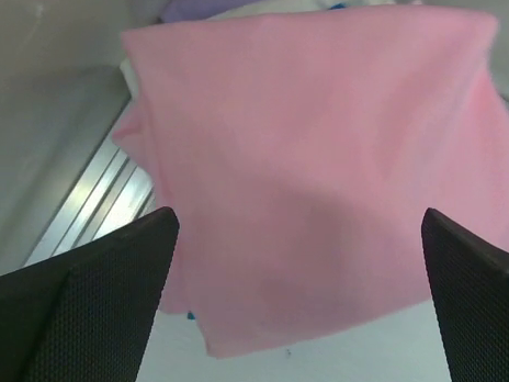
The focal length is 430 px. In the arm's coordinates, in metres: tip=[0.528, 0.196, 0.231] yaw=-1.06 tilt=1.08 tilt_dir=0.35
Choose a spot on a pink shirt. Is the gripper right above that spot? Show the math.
Pink shirt: pixel (325, 186)
Where the gripper would land: (253, 225)
Offset right in the picture ~ 0.035 m
Offset up in the picture ~ 0.022 m
Picture right, in the arm's axes = (cos(yaw), sin(yaw)) = (cos(-1.06), sin(-1.06)) = (0.489, -0.872)
Picture up, in the arm's axes = (-sin(yaw), cos(yaw)) = (0.872, 0.489)
Move = offset right * picture right + offset up * picture up = 0.035 * (0.489, -0.872) + 0.022 * (0.872, 0.489) = (0.036, -0.020) m
Goal = tip + move = (0.528, 0.196) + (0.036, -0.020) = (0.564, 0.176) m
Distance to move = sqrt(0.036**2 + (-0.020)**2) = 0.041 m
Lined up (within 0.02 m)? 0.041 >= 0.02, so no
